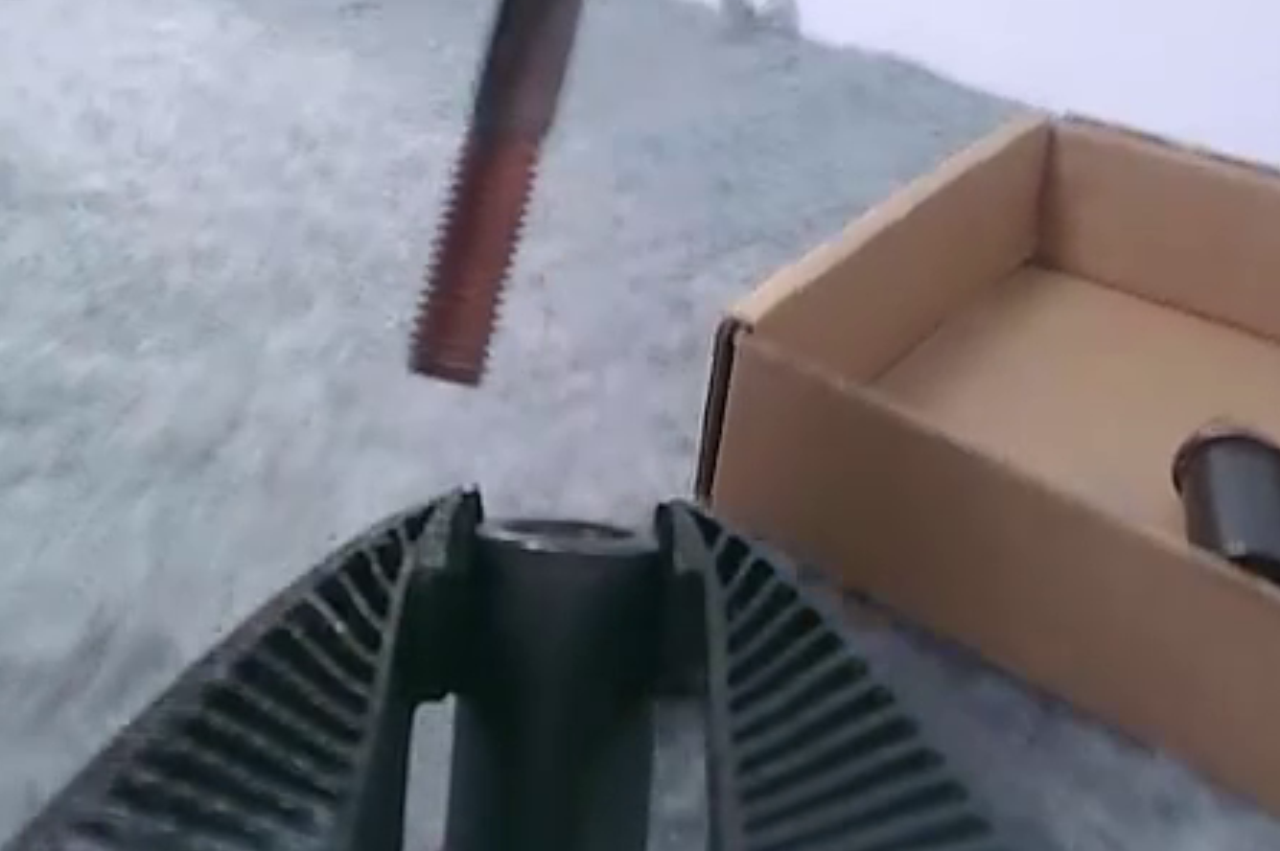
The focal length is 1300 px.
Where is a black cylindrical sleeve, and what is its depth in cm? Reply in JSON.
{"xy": [556, 697], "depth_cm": 11.6}
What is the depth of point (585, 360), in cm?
29.9
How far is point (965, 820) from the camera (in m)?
0.084
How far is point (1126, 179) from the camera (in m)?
0.325
